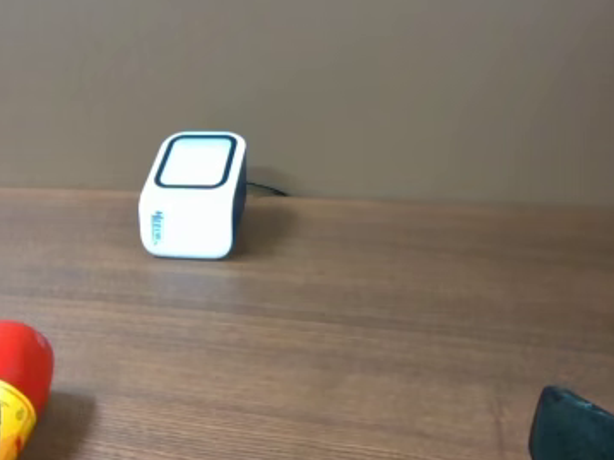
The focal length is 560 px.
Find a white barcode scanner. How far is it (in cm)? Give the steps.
Location: (195, 183)
Edge pixels: (141, 195), (243, 195)
Size in pixels = 243 − 141 = 102 px
Physical size ≈ 9.6 cm
Distance from the camera = focal length × physical size ÷ size in pixels = 560 × 9.6 ÷ 102 = 52.7 cm
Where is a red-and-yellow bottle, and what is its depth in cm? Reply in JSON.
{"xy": [5, 353], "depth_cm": 31.9}
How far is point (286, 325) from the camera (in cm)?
42.5
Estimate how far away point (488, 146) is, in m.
0.583
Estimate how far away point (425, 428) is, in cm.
32.8
